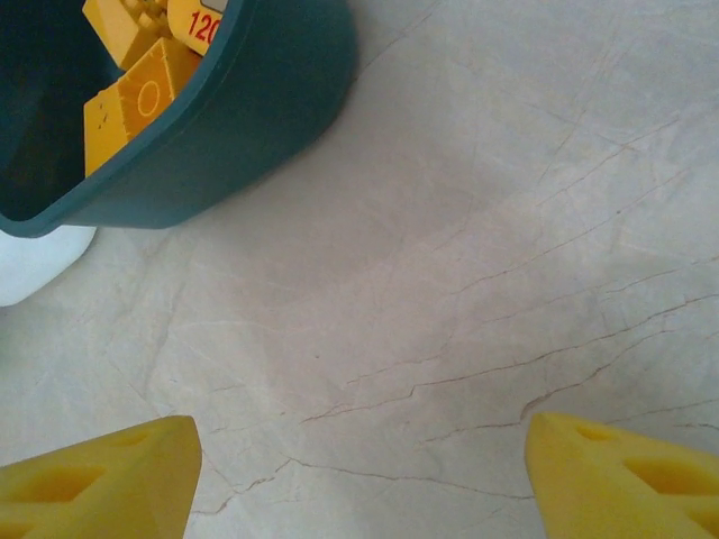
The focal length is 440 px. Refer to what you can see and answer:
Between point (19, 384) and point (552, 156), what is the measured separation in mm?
345

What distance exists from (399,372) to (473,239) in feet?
0.164

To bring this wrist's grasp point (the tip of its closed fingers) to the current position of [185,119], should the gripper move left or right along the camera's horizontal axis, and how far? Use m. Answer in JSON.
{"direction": "left", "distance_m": 0.045}

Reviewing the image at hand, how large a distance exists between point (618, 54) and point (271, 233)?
13.0cm

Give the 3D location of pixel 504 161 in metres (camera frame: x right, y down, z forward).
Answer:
(0.046, -0.033, 0.133)

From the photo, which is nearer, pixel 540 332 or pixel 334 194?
pixel 540 332

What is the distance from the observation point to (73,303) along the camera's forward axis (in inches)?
10.29

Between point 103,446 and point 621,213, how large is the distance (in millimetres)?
130

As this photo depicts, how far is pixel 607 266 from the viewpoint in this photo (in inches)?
4.63

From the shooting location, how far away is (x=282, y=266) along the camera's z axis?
0.177m

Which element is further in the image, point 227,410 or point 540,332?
point 227,410

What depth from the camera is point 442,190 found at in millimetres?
143

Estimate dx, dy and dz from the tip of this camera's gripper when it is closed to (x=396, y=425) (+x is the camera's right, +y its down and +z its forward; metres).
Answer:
(0.013, 0.017, 0.055)

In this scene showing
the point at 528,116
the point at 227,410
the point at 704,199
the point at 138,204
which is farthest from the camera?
the point at 227,410

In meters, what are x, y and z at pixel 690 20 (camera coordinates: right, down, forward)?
(0.085, -0.063, 0.111)

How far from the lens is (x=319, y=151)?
17.0 centimetres

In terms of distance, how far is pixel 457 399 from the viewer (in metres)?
0.137

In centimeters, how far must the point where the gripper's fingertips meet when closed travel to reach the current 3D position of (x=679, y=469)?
5.5

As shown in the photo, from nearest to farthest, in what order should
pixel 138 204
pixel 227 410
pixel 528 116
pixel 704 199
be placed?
1. pixel 704 199
2. pixel 528 116
3. pixel 138 204
4. pixel 227 410

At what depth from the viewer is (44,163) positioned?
0.193m

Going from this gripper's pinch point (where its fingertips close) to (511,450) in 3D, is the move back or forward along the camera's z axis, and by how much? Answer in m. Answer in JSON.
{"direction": "forward", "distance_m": 0.035}

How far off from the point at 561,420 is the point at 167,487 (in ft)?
0.243

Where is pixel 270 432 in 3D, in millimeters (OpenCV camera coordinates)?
(-34, 65, 177)

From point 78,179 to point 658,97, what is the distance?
224 millimetres

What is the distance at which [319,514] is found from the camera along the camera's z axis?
0.162 metres

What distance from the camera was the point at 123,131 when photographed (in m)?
0.180

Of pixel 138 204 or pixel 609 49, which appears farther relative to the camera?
pixel 138 204
